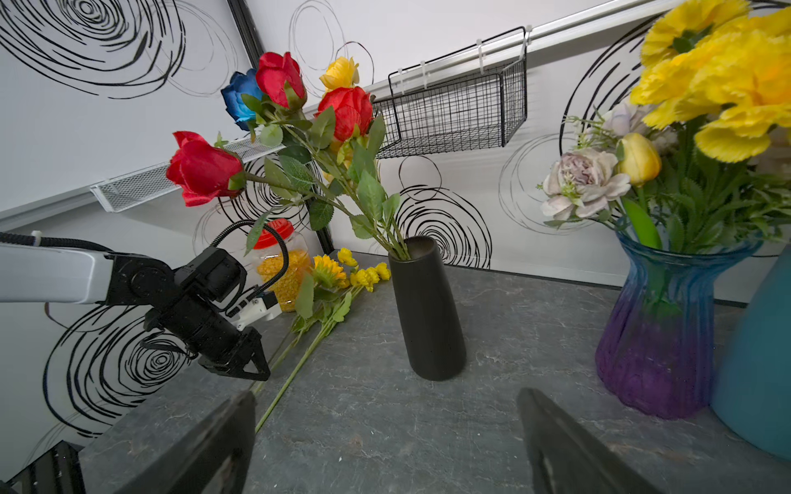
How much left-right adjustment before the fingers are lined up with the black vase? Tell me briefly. Approximately 4.9 cm right.
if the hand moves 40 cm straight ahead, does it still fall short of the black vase No
